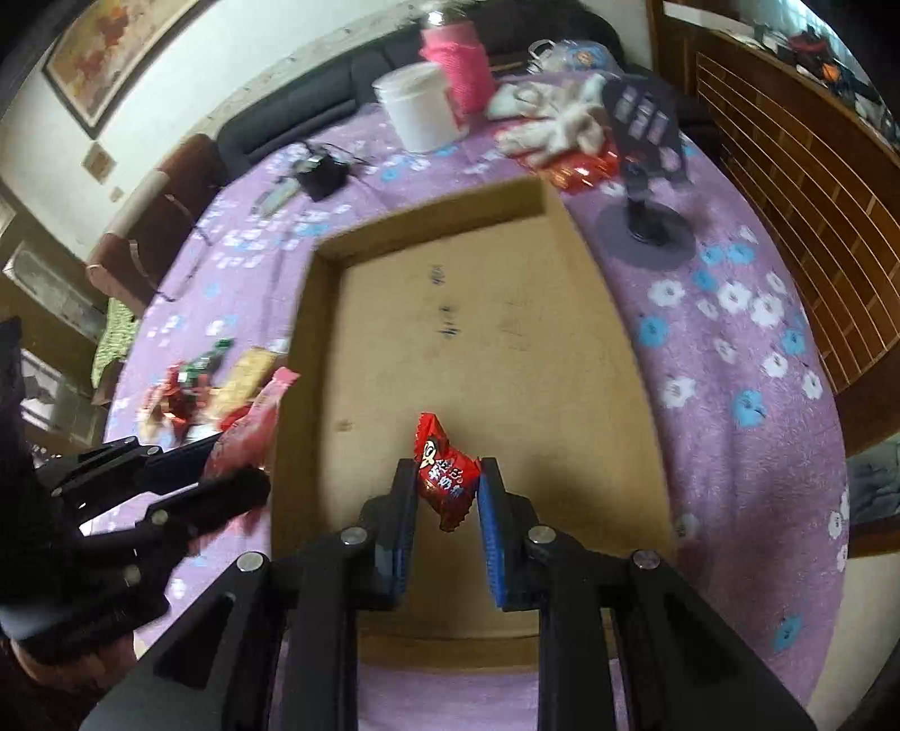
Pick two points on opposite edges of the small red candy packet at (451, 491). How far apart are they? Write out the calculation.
True size ≈ 3.8 cm
Endpoints: (441, 426), (457, 528)
Size in pixels = √((457 - 441)² + (528 - 426)²) = 103 px
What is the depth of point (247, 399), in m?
0.252
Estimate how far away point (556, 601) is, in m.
0.056
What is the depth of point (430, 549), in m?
0.178
